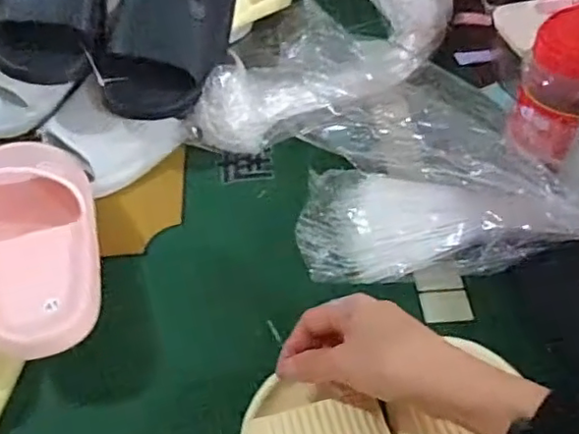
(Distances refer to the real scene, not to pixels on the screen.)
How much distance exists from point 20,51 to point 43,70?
27 millimetres

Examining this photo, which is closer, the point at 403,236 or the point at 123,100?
the point at 403,236

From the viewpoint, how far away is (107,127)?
59.9 centimetres

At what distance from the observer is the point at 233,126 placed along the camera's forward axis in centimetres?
59.2

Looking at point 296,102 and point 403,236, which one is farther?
point 296,102

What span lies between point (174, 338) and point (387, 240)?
0.637 ft

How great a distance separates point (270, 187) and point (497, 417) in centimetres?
34.2

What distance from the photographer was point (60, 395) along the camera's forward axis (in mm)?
459

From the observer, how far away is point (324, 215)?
0.522 metres

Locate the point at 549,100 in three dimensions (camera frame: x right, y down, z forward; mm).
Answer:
(228, -103, 544)

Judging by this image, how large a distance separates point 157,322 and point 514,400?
0.970 feet

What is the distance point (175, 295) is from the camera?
52.3cm

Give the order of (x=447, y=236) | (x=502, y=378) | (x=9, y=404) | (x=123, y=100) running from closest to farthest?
(x=502, y=378), (x=9, y=404), (x=447, y=236), (x=123, y=100)

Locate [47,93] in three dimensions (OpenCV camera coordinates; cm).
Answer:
(-25.6, -13.0, 63.3)

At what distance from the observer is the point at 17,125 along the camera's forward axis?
2.107ft

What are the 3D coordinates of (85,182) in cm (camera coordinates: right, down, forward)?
(-19.2, -3.3, 56.5)

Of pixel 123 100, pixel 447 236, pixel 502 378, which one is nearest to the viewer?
pixel 502 378

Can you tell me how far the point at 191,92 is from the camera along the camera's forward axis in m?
0.603

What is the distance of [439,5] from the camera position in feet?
2.381

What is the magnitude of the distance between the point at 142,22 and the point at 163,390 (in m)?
0.348

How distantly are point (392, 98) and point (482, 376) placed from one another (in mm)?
401

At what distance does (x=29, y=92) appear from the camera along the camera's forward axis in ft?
2.082

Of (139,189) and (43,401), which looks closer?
(43,401)
